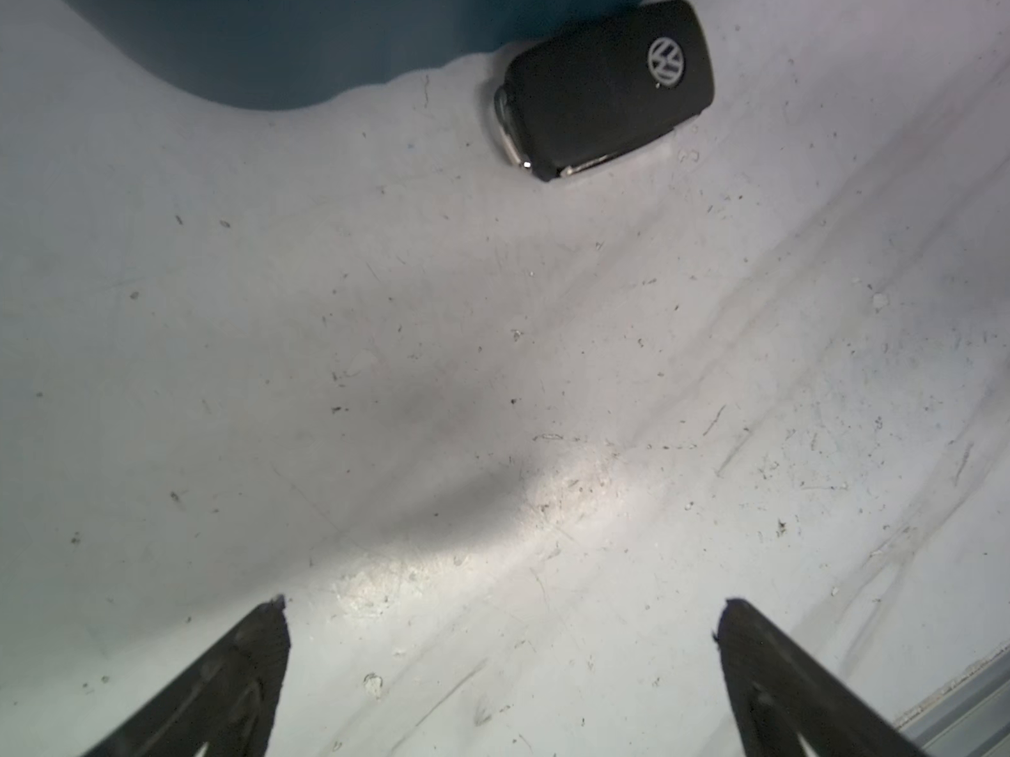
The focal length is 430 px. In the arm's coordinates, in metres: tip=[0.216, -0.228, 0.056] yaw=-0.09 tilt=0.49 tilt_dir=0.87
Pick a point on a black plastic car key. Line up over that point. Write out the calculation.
Black plastic car key: pixel (603, 87)
Spot straight below the gripper: (444, 535)
Gap right in the image ~ 0.041 m
Gap up in the image ~ 0.121 m
Image right, in the arm's axes = (cos(yaw), sin(yaw)) = (cos(-0.09), sin(-0.09)) = (0.996, -0.090)
Image up, in the arm's axes = (-sin(yaw), cos(yaw)) = (0.090, 0.996)
Move = gap right * image right + gap up * image up = 0.041 * (0.996, -0.090) + 0.121 * (0.090, 0.996) = (0.052, 0.117) m
New position = tip + move = (0.216, -0.228) + (0.052, 0.117) = (0.268, -0.111) m
Distance to move = sqrt(0.052**2 + 0.117**2) = 0.128 m
Lined up to begin with (within 0.02 m)? 0.128 >= 0.02, so no
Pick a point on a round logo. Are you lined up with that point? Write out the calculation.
Round logo: pixel (667, 63)
Spot straight below the gripper: (444, 535)
Gap right in the image ~ 0.061 m
Gap up in the image ~ 0.130 m
Image right, in the arm's axes = (cos(yaw), sin(yaw)) = (cos(-0.09), sin(-0.09)) = (0.996, -0.090)
Image up, in the arm's axes = (-sin(yaw), cos(yaw)) = (0.090, 0.996)
Move = gap right * image right + gap up * image up = 0.061 * (0.996, -0.090) + 0.130 * (0.090, 0.996) = (0.072, 0.124) m
New position = tip + move = (0.216, -0.228) + (0.072, 0.124) = (0.288, -0.104) m
Distance to move = sqrt(0.072**2 + 0.124**2) = 0.143 m
Lined up (within 0.02 m)? 0.143 >= 0.02, so no
